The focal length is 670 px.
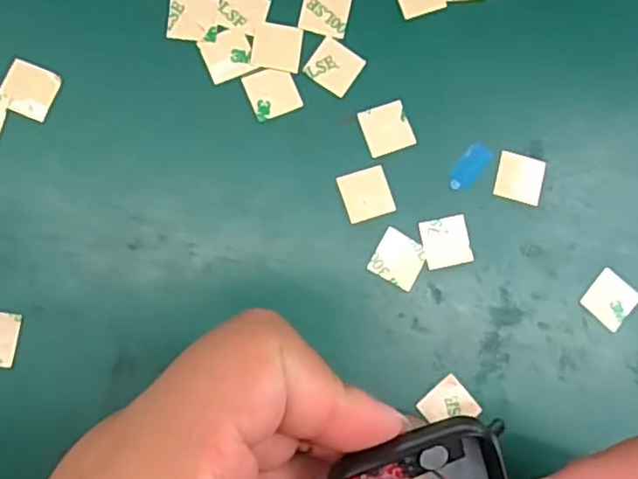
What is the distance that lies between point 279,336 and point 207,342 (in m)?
0.016

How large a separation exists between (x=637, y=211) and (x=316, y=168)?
108 mm

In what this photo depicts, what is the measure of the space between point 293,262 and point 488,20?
105 mm

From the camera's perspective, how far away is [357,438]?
0.155 metres

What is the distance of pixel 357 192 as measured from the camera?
0.211 meters

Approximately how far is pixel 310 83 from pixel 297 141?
1.9cm

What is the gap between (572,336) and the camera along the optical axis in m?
0.215

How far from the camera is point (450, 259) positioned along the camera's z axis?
212 mm

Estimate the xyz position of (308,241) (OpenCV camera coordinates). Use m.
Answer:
(-0.003, 0.001, 0.208)

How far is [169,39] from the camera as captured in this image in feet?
0.686

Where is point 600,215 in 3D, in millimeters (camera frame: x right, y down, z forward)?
(93, -8, 221)

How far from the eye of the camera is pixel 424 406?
20.6cm

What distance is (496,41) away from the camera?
0.223 metres

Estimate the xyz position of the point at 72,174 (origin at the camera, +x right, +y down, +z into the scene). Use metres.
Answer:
(-0.074, -0.019, 0.200)

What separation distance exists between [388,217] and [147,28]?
9.5cm

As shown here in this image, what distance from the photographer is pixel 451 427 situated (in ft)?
0.539

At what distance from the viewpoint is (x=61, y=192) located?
0.654 ft

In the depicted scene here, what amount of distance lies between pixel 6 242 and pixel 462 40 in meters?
0.156
